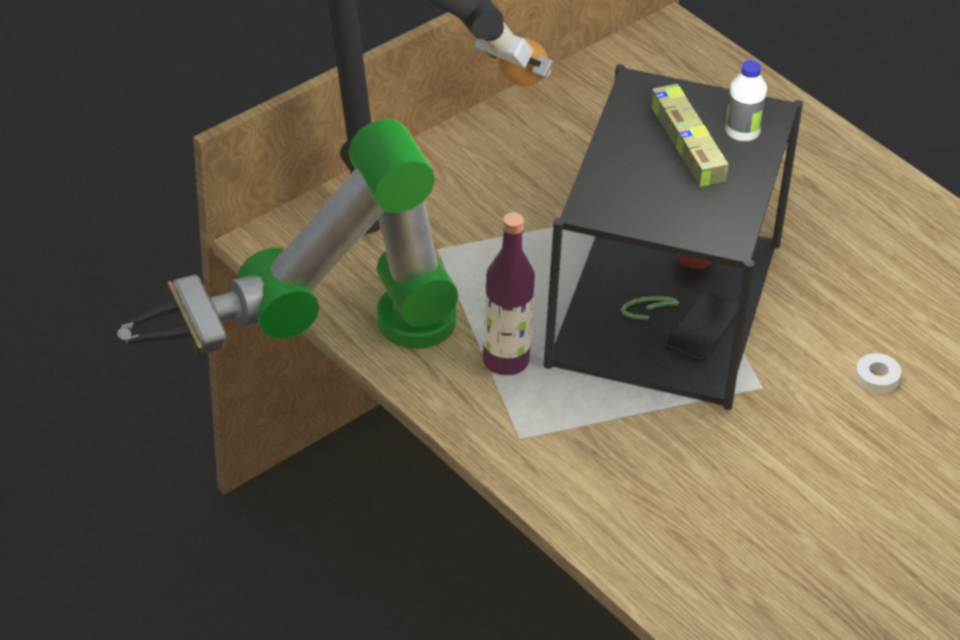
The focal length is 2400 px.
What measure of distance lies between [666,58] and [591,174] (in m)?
0.781

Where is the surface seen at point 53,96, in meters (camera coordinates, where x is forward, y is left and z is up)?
(5.275, 0.939, 0.492)

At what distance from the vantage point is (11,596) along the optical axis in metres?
4.276

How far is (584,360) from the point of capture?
12.548ft

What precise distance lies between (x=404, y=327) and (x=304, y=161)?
1.319 feet

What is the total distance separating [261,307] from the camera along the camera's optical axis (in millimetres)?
3704

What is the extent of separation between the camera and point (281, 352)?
170.51 inches

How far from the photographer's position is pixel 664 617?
347.9cm

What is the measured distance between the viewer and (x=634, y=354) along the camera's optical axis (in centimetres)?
383.8

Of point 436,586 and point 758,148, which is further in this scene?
point 436,586

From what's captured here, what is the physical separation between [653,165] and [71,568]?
136.4cm

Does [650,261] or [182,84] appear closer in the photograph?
[650,261]

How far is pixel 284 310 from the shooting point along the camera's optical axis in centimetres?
371.6

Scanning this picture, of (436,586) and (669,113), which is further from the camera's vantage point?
(436,586)

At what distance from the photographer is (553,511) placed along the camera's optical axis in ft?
11.869

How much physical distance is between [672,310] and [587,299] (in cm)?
14.0

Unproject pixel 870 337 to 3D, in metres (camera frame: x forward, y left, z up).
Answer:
(3.906, -0.637, -0.029)

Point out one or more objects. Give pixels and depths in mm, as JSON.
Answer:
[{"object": "bottle", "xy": [746, 103], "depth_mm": 3712}]
